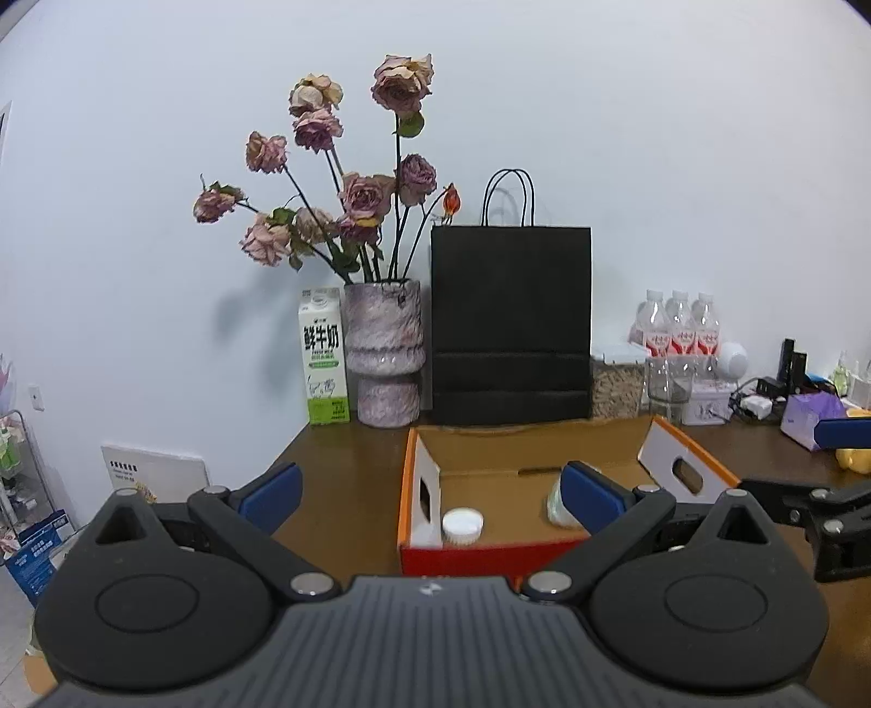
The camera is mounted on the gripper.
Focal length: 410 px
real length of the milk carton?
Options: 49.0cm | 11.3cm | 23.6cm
23.6cm

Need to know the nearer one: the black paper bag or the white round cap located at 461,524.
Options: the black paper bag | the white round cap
the white round cap

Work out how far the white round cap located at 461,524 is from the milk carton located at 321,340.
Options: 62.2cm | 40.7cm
40.7cm

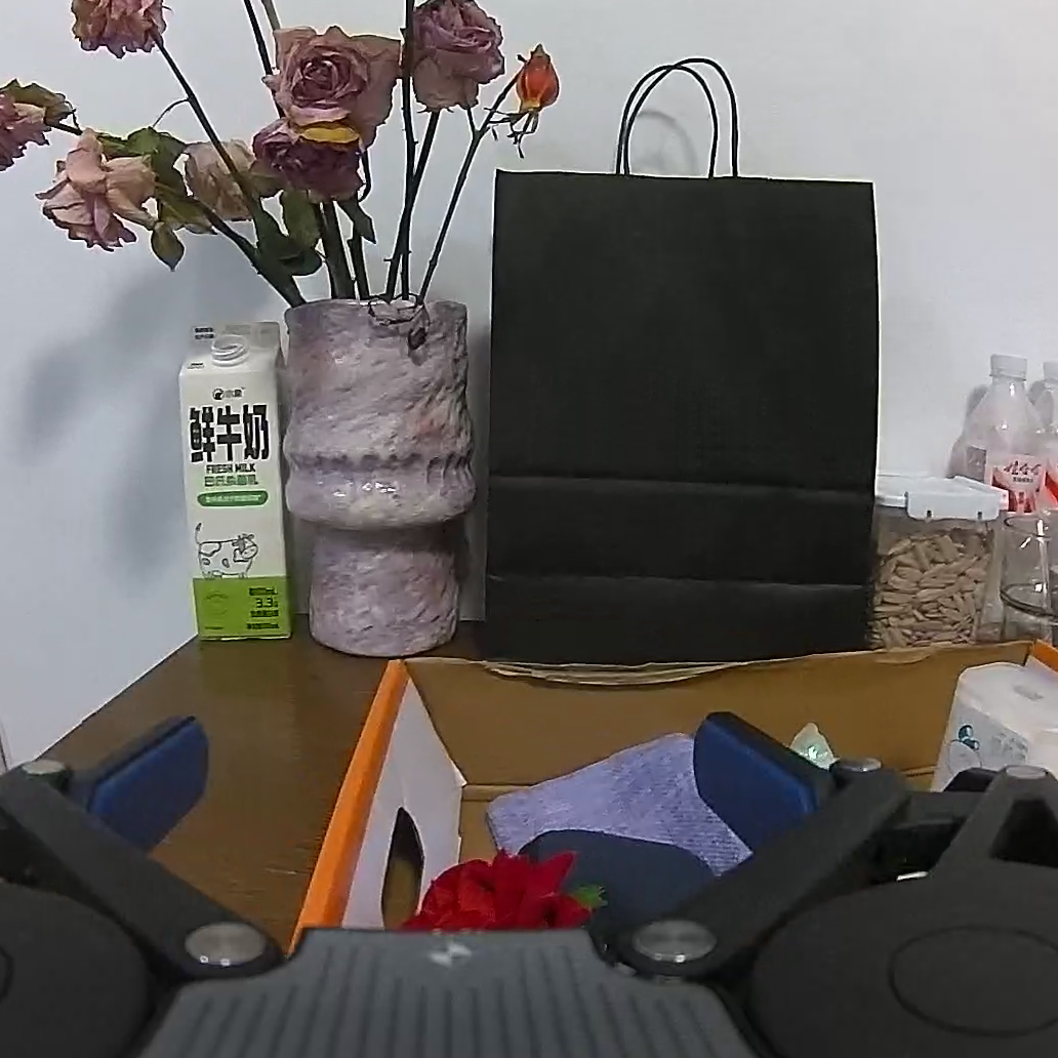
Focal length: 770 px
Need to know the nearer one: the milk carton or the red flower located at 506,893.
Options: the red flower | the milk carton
the red flower

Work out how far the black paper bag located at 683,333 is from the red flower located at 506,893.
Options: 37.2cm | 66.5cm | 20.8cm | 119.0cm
37.2cm

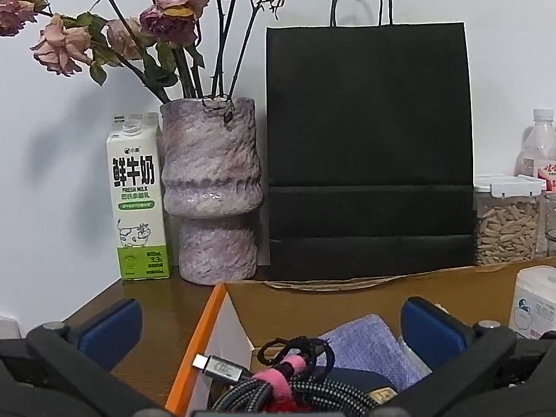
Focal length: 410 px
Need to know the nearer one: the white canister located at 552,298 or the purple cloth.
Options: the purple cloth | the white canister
the white canister

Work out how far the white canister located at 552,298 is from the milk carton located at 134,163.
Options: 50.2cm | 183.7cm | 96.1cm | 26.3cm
50.2cm

